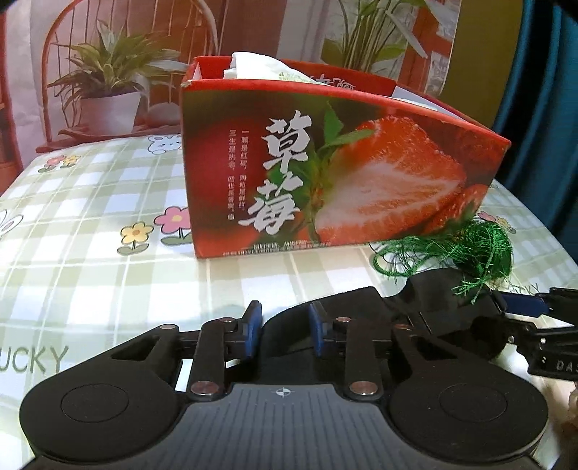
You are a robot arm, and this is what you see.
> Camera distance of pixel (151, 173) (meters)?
about 0.274 meters
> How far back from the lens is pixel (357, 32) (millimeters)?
about 391 millimeters
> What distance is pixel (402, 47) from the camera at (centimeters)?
about 41.2 centimeters
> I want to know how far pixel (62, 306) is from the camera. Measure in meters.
about 0.139 meters
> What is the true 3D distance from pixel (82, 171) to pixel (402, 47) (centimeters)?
about 61.6 centimeters
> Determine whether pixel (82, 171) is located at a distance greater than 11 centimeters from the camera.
yes
